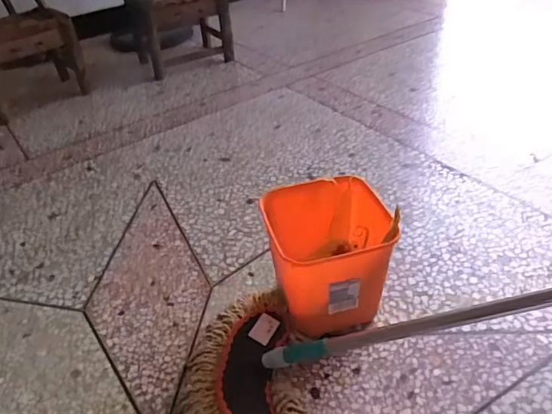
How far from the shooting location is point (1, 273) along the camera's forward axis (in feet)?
3.93

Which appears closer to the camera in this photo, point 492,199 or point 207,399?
point 207,399

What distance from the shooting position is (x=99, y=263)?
1.21 m

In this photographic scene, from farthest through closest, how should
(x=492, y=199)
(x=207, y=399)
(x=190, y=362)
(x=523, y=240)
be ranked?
(x=492, y=199)
(x=523, y=240)
(x=190, y=362)
(x=207, y=399)

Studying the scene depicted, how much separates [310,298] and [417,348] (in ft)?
0.80

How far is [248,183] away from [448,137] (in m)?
0.69

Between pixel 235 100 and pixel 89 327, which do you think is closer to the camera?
pixel 89 327

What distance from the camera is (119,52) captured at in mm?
2550

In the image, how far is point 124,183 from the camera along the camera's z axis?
1.49m

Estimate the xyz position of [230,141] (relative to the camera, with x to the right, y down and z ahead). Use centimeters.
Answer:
(-15.9, -23.0, 168.2)

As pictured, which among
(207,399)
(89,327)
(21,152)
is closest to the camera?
(207,399)

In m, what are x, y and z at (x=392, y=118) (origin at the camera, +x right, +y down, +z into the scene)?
(0.413, -0.315, 1.698)

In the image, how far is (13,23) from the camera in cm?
192.7

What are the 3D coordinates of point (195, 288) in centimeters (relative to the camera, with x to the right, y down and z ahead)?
(-18.5, 19.0, 110.9)

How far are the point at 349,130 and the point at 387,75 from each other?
1.567 ft

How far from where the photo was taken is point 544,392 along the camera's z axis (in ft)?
2.81

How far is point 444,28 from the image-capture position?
8.032 ft

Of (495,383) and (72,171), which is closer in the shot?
(495,383)

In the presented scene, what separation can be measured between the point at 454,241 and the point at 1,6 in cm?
212.6

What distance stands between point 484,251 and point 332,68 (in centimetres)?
121.5

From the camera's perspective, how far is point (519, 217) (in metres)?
1.25

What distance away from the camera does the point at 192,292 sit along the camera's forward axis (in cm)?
110.1

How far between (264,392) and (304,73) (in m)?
1.50
